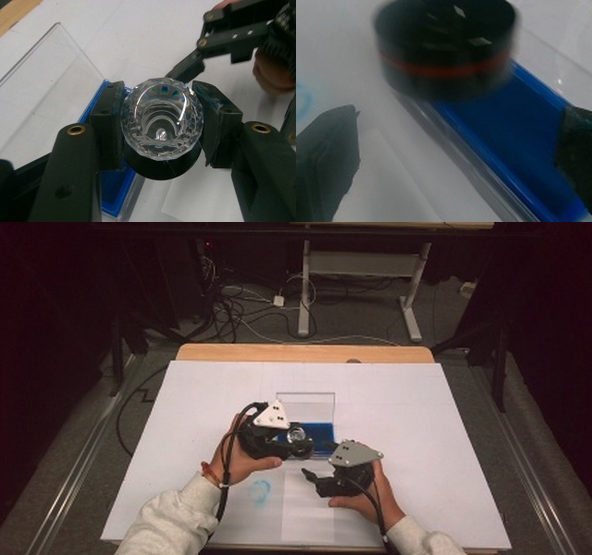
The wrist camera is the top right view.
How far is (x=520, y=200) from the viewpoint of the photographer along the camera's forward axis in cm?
14.8

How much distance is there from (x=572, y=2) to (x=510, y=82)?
22.3 centimetres

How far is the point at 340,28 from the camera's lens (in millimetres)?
249

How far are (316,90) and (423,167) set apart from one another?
9.4 cm

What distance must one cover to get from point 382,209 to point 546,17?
0.276m

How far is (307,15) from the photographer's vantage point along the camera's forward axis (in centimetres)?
25.5

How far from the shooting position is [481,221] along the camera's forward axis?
5.93 inches

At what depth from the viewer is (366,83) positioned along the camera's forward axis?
207 millimetres

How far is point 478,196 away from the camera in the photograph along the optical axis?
0.160m

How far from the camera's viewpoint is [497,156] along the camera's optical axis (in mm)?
162

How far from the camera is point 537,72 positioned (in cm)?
25.1

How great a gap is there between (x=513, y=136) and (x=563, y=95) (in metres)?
0.084

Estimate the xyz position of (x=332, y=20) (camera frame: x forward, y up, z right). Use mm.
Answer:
(255, 81, -101)

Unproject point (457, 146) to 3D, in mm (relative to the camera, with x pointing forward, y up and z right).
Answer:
(176, -21, 8)

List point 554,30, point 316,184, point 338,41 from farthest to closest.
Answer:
point 554,30, point 338,41, point 316,184

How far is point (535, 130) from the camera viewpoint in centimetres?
18.1

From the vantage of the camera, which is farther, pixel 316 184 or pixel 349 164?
pixel 349 164

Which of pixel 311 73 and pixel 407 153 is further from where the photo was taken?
pixel 311 73

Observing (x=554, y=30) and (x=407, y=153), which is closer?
(x=407, y=153)

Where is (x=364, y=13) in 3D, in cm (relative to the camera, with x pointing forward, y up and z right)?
(27.1, 9.2, -7.6)

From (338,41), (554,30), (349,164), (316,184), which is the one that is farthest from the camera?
(554,30)

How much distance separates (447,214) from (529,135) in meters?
0.070

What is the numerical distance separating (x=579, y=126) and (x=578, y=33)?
25.5cm
